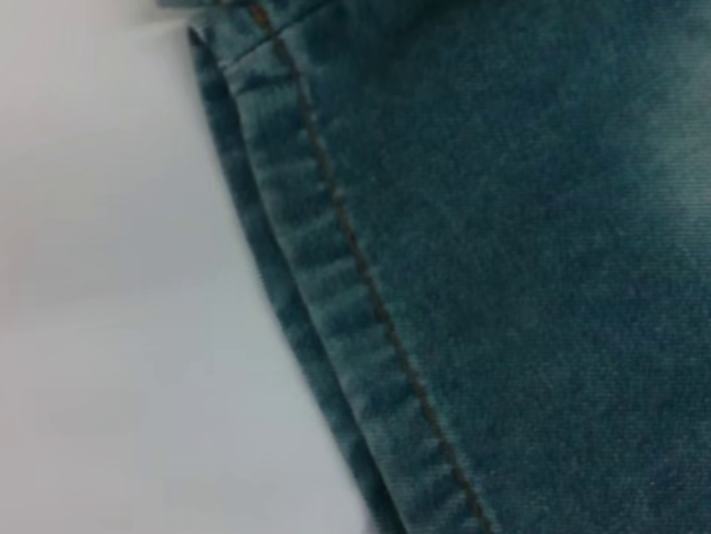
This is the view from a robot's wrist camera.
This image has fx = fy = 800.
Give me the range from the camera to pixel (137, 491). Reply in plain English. I'd say 19.3 centimeters.
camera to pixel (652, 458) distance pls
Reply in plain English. About 17.5 centimeters.
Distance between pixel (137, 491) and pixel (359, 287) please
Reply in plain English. It comes to 7.2 centimeters.
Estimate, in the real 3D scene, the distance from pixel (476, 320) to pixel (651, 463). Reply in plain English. ~4.8 centimeters
